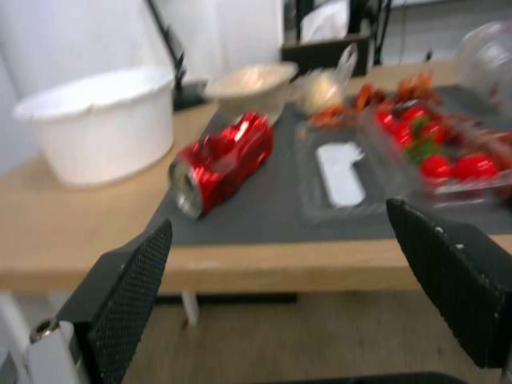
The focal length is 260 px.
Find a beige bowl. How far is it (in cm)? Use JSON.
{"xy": [255, 94], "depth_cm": 39.7}
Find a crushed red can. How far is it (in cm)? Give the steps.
Location: (208, 169)
Endpoints: (173, 195), (271, 129)
Size in pixels = √((271 − 173)² + (195 − 129)²) = 118 px
Physical size ≈ 14.3 cm
Depth = focal length × physical size ÷ size in pixels = 260 × 14.3 ÷ 118 = 31.5 cm
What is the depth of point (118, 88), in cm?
51.4
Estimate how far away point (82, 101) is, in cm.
48.3
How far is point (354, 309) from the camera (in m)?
1.10
